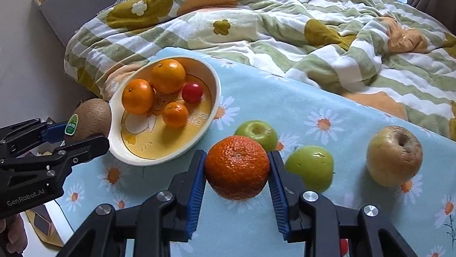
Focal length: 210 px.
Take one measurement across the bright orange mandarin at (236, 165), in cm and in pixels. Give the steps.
True size ≈ 3.6 cm
Edge pixels: (229, 199), (244, 136)
Size in the image = √((244 − 229)² + (199 − 136)²) = 65 px
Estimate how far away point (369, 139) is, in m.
0.235
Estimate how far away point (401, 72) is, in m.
0.511
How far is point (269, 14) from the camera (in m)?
0.710
